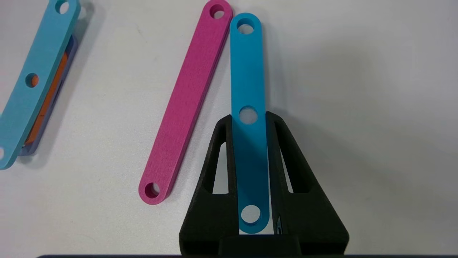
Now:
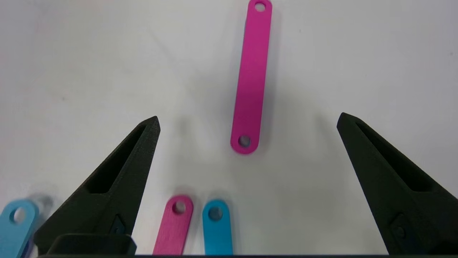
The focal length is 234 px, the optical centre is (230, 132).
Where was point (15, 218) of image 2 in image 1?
[60, 9]
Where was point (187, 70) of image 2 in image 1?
out of view
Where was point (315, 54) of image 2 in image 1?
out of view
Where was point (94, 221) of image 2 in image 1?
on the gripper
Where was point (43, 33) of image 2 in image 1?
out of view
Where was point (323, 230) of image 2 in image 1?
[386, 55]
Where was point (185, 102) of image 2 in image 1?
out of view
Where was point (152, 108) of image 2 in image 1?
out of view
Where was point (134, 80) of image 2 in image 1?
out of view
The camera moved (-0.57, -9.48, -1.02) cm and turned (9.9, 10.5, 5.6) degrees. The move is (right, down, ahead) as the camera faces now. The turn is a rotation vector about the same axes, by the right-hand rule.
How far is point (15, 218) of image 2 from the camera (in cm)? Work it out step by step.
Match in image 1: (60, 9)
Lens distortion: small
Without the rotation = (60, 9) rotated by (-9.9, -10.5, -5.6) degrees = (-11, 61)
Parallax in y = 61 - 218 = -157 px
Pixels from centre = 61 - 132 = -71 px
Depth = (focal length × move down - pixels from centre × move ahead) / parallax = (234 × (-9.48) - (-71) × (-1.02)) / (-157) = (-2218.32 - 72.42) / (-157) = -2290.74 / (-157) = 14.6 cm
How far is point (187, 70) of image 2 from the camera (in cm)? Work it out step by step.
Match in image 1: out of view, so can't triangulate
Depth ≈ 18.5 cm
